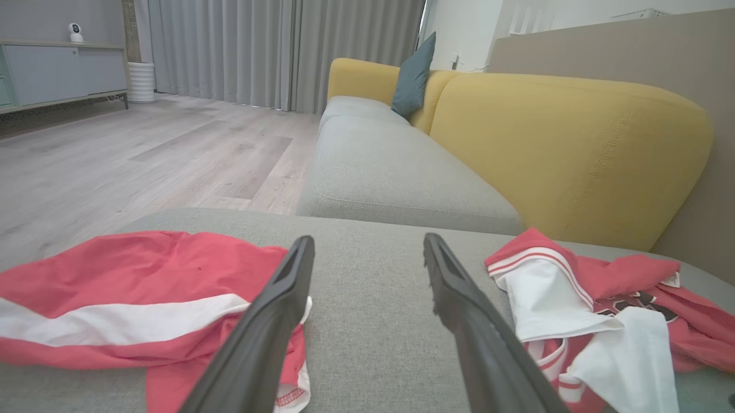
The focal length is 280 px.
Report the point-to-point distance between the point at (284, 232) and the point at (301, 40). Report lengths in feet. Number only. 11.5
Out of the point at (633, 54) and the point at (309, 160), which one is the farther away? point at (309, 160)
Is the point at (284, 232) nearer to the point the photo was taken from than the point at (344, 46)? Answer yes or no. yes
